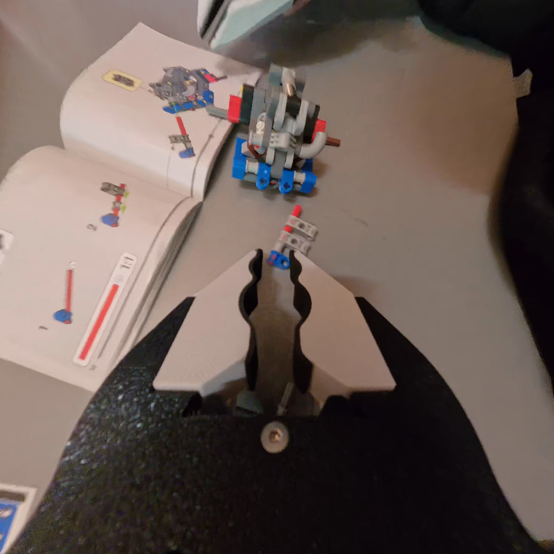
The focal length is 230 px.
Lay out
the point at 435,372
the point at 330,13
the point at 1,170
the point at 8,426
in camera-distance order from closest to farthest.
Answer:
the point at 435,372
the point at 8,426
the point at 1,170
the point at 330,13

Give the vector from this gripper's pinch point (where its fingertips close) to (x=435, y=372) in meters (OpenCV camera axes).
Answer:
(0.046, 0.042, -0.085)

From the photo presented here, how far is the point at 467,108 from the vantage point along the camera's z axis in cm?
20.7

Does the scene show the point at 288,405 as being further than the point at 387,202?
No

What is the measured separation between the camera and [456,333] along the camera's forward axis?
161 millimetres

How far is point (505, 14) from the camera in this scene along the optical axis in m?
0.204

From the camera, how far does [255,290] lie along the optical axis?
0.346 feet

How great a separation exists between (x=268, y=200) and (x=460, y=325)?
162 mm

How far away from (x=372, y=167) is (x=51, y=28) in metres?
0.284

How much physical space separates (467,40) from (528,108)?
90 millimetres

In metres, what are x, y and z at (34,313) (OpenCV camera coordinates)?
(-0.142, 0.022, 0.136)

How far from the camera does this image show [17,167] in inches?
5.51

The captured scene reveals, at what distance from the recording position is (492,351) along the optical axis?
16.0 cm

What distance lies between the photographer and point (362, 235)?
0.172 metres

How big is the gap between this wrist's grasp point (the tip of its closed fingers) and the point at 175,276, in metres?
0.069

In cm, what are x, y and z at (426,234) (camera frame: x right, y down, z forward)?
(11.3, -3.2, 17.6)

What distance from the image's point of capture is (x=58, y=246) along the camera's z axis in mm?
139

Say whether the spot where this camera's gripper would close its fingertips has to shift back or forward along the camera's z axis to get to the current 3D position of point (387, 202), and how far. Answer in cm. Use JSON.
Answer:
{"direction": "forward", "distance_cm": 2.7}

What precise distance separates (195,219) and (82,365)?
112 mm

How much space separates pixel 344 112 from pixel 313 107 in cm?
8.9

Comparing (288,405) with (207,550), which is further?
(288,405)

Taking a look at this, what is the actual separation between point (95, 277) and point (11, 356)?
0.212 ft

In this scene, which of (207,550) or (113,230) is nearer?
(207,550)

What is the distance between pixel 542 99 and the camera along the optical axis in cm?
20.6

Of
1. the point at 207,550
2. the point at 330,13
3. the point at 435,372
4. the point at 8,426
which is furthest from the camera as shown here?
the point at 330,13

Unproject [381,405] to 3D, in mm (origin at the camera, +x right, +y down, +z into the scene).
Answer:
(27, 33, 60)

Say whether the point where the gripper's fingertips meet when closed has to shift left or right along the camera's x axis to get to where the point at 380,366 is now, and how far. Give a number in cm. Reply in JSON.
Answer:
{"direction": "right", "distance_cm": 3.1}
